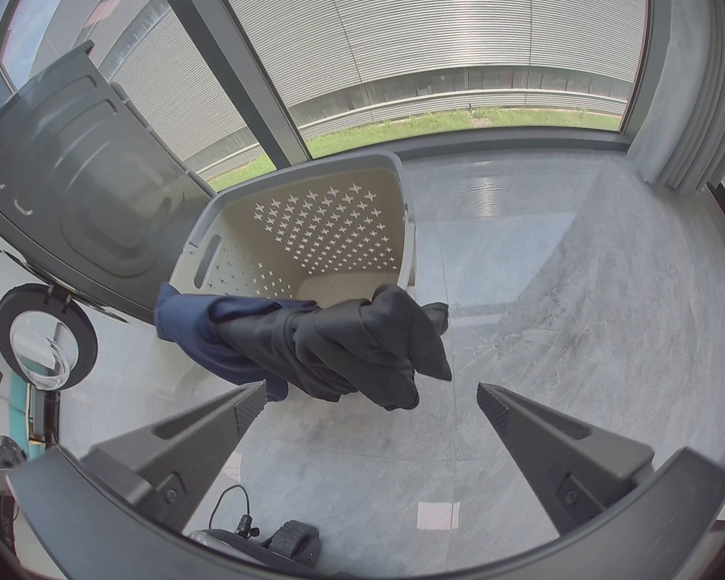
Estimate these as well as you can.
### Who's farther from the camera here, the spot at pixel (x=480, y=170) or the spot at pixel (x=510, y=225)?
A. the spot at pixel (x=480, y=170)
B. the spot at pixel (x=510, y=225)
A. the spot at pixel (x=480, y=170)

### Is the spot at pixel (x=191, y=200) nearer to the camera than the spot at pixel (x=186, y=373), or the other way round?
A. the spot at pixel (x=191, y=200)
B. the spot at pixel (x=186, y=373)
A. the spot at pixel (x=191, y=200)

### How far is the spot at pixel (x=213, y=387) located from the spot at pixel (x=316, y=92)?
A. 28.8 cm
B. 54.4 cm
C. 194.8 cm
D. 102.9 cm
D. 102.9 cm

### How far does the camera sit from the spot at pixel (x=536, y=354)?
A. 154.2 cm
B. 79.9 cm
C. 41.4 cm
D. 297.6 cm
C. 41.4 cm

### What is the depth value of the spot at pixel (x=316, y=92)?
A. 98.7 cm
B. 161.9 cm
C. 60.2 cm
C. 60.2 cm

### What's the as-the-crow-flies distance from the spot at pixel (x=536, y=354) to the spot at pixel (x=191, y=200)?
A. 390.1 cm
B. 188.6 cm
C. 91.2 cm
D. 44.1 cm
C. 91.2 cm

